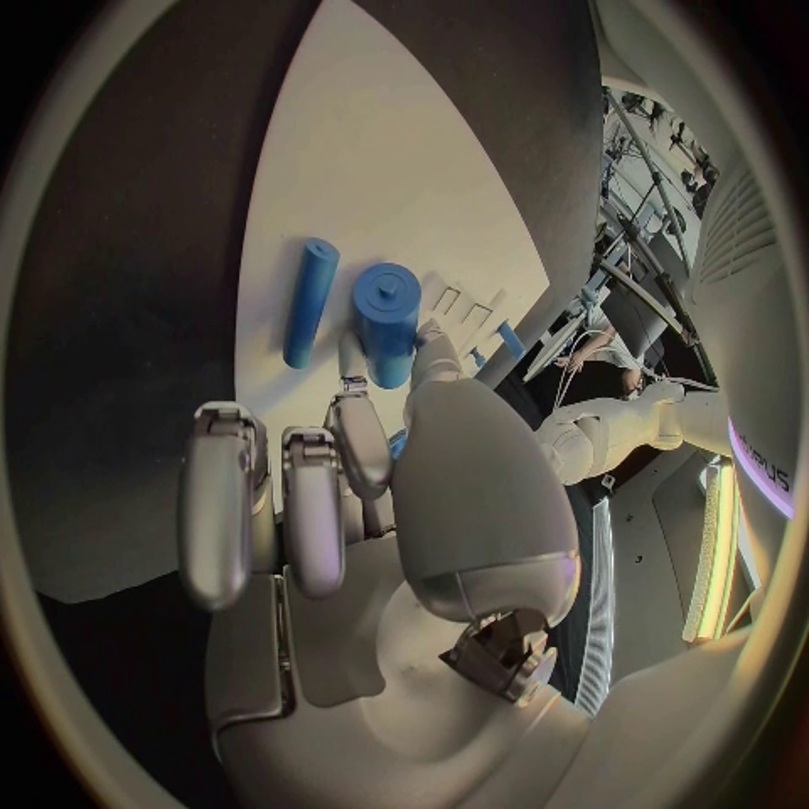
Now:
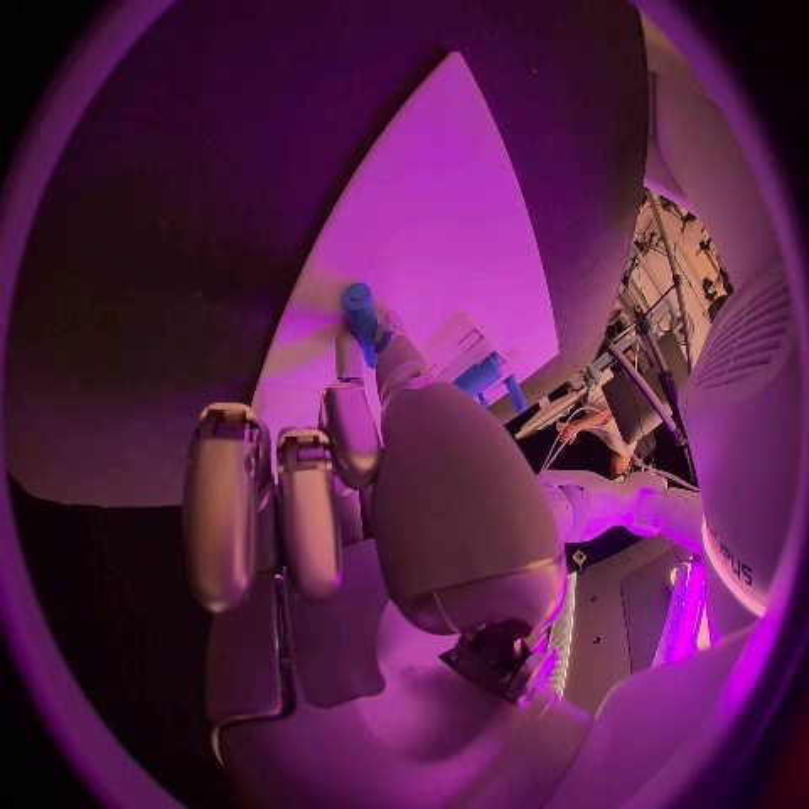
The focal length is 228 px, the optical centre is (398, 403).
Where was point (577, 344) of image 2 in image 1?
[567, 269]
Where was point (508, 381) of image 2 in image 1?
[501, 329]
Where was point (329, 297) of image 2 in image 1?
[276, 310]
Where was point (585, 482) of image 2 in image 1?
[600, 410]
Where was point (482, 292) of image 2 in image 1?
[448, 243]
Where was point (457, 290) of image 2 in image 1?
[418, 251]
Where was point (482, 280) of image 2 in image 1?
[444, 230]
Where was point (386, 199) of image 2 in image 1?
[303, 182]
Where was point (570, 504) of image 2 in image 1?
[588, 438]
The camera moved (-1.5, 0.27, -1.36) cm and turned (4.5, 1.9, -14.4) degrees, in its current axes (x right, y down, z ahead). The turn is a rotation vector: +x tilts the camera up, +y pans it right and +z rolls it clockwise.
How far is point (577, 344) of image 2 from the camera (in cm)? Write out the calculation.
In image 1: (567, 269)
Lens distortion: too large to triangulate
Depth ≈ 35.4 cm
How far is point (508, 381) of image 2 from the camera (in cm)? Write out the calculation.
In image 1: (501, 329)
Lens distortion: too large to triangulate
Depth ≈ 29.1 cm
